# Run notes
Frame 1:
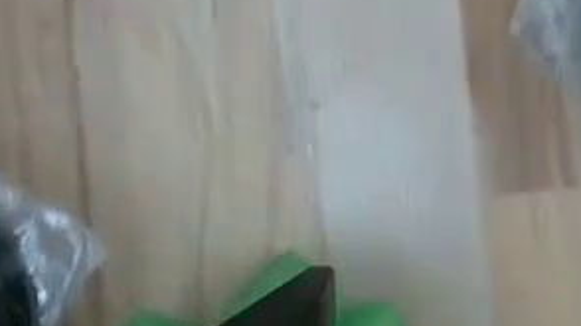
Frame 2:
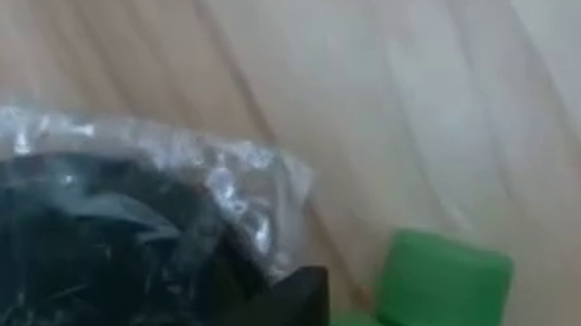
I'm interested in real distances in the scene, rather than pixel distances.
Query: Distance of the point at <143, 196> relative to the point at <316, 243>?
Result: It's about 3.4 cm.
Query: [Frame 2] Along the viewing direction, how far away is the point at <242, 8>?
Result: The camera is 13.2 cm from the point at <242, 8>.
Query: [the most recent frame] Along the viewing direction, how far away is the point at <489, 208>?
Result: It's 12.6 cm away.
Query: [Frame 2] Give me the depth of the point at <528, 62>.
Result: The depth is 12.6 cm.
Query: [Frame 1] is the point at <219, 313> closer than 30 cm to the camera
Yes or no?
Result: Yes.
